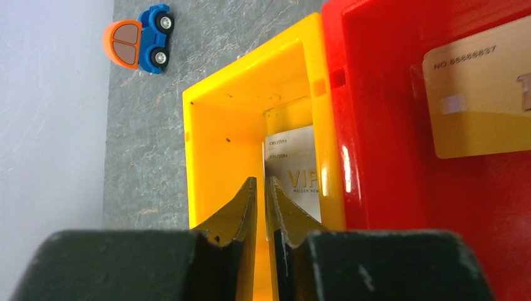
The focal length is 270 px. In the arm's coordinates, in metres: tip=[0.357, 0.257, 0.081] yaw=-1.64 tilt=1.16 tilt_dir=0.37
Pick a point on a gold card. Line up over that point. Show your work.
Gold card: at (476, 69)
Going straight down, the gripper lands at: (314, 181)
Error right in the picture ≈ 0.093 m
Error up in the picture ≈ 0.053 m
Picture right, in the arm's axes = (cos(yaw), sin(yaw)) = (cos(-1.64), sin(-1.64)) = (-0.069, -0.998)
Picture up, in the arm's axes = (-sin(yaw), cos(yaw)) = (0.998, -0.069)
Move = error right × picture right + error up × picture up = 0.093 × (-0.069, -0.998) + 0.053 × (0.998, -0.069) = (0.046, -0.096) m
Target = tip + move = (0.357, 0.257) + (0.046, -0.096) = (0.403, 0.161) m
Distance to move = √(0.046² + (-0.096)²) = 0.106 m
Already lined up (within 0.02 m)? 0.106 ≥ 0.02, so no
